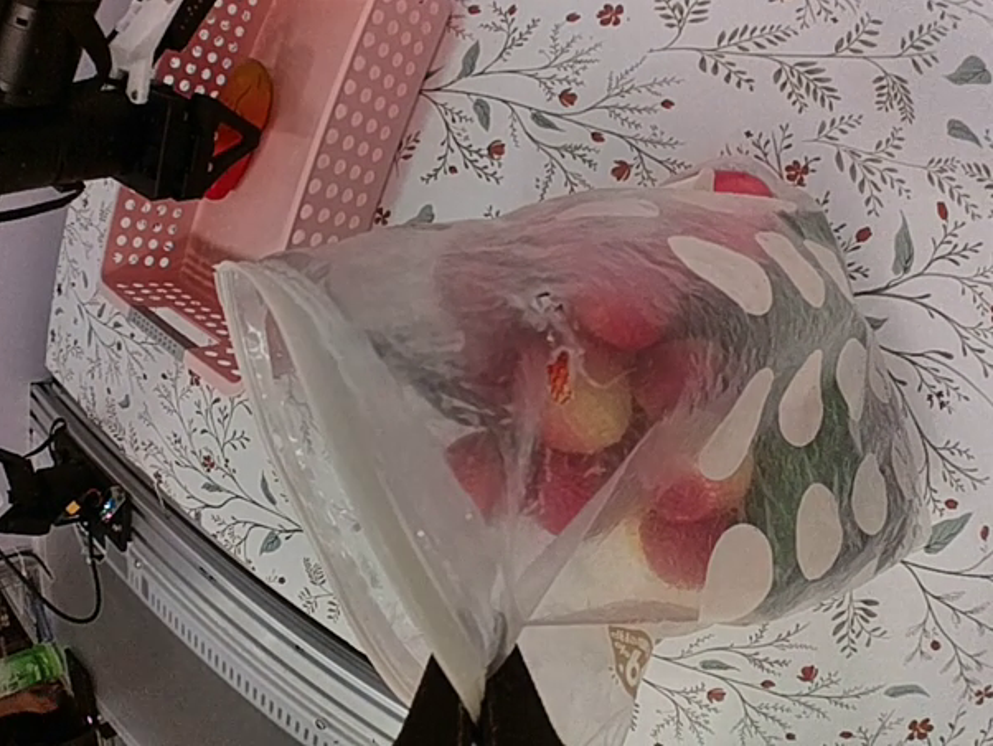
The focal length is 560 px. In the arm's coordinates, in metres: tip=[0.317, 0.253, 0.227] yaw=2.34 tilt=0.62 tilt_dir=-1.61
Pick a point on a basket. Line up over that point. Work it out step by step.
Basket: at (352, 53)
Where the gripper would land: (652, 437)
Gap right in the image ≈ -0.131 m
Gap up in the image ≈ 0.209 m
Image right, in the arm's axes = (cos(yaw), sin(yaw)) = (cos(2.34), sin(2.34)) = (-0.696, 0.718)
Image up, in the arm's axes = (-sin(yaw), cos(yaw)) = (-0.718, -0.696)
Move = gap right · image right + gap up · image up = -0.131 · (-0.696, 0.718) + 0.209 · (-0.718, -0.696) = (-0.059, -0.240) m
Target = tip + move = (0.317, 0.253) + (-0.059, -0.240) = (0.258, 0.013) m
Length of the move = √((-0.059)² + (-0.240)²) = 0.247 m
Lined up before moving (within 0.02 m)? 0.247 ≥ 0.02, so no
